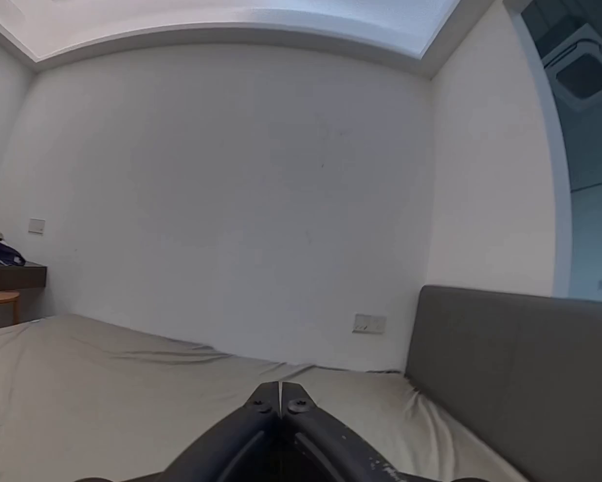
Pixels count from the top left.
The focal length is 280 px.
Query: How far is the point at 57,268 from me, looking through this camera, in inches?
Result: 49.7 in.
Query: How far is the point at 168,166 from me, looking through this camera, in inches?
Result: 54.4 in.
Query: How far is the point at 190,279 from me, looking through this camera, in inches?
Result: 52.3 in.
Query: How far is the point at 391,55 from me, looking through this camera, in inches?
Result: 57.1 in.
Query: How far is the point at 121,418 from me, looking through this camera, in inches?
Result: 20.8 in.
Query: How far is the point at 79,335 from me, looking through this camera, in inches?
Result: 37.8 in.
